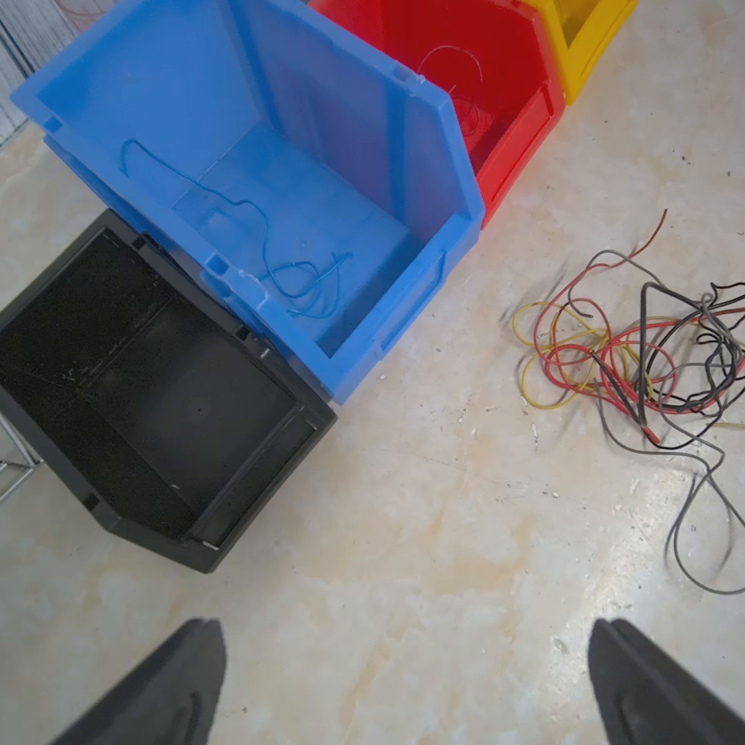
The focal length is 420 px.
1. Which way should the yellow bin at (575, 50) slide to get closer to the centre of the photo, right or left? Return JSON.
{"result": "left"}
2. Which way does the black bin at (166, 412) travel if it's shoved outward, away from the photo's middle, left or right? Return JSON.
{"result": "left"}
